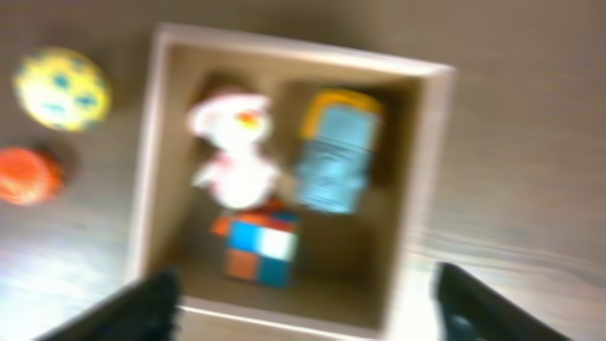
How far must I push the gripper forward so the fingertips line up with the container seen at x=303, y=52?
~14.2 centimetres.
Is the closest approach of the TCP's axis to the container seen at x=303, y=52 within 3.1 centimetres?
No.
